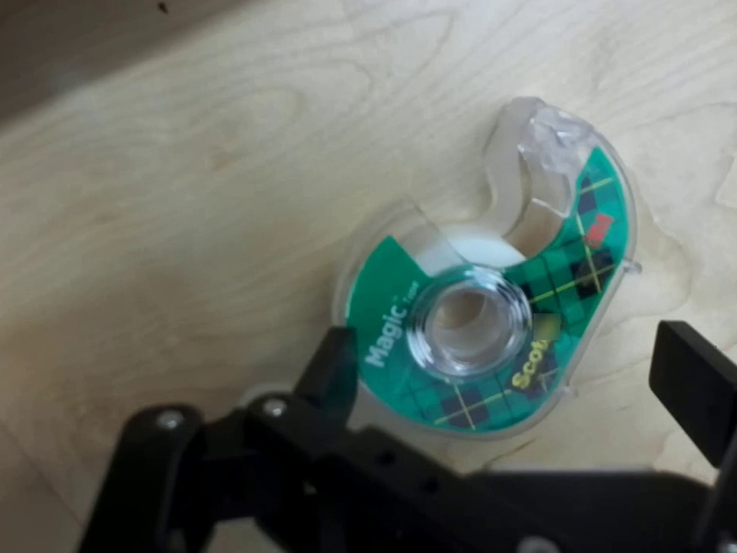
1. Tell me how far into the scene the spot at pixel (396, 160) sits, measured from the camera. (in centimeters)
16.4
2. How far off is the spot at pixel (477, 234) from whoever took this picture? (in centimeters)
16.4
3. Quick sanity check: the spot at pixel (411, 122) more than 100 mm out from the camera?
yes
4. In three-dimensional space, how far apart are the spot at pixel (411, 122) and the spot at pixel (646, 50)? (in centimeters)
7.1
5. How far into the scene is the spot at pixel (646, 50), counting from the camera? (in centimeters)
16.0
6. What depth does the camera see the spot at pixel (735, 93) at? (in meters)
0.165
